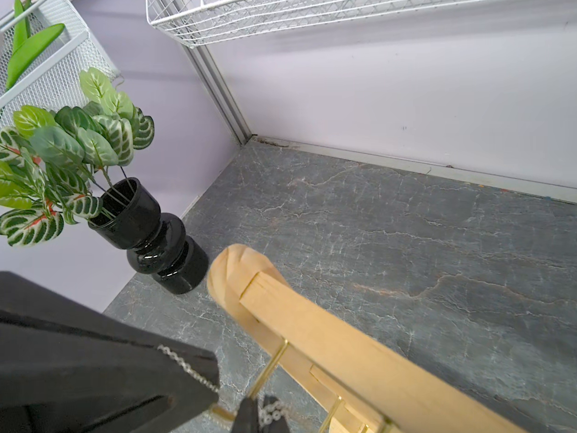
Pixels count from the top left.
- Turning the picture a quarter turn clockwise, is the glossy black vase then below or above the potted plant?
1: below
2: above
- 1
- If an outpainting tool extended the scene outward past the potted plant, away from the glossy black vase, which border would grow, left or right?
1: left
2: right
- 1
